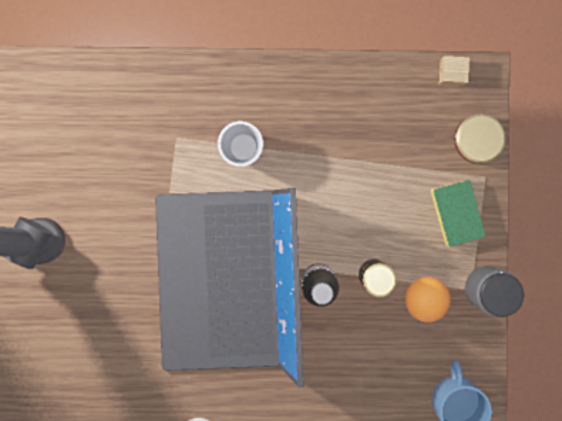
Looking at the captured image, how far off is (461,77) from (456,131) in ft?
0.316

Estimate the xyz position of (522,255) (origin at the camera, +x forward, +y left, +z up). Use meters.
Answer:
(2.398, -0.638, -0.118)

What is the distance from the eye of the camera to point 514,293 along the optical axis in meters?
1.477

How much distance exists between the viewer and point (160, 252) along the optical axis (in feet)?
5.262

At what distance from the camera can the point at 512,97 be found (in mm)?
2394

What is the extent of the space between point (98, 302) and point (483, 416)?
2.271ft

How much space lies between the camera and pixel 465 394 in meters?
1.610

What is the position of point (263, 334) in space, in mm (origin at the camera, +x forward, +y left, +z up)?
(1602, 29, -217)

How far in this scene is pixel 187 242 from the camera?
1603mm

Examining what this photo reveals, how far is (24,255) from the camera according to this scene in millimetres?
1488

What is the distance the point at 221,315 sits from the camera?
5.258ft

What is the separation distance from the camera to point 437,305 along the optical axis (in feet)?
5.054
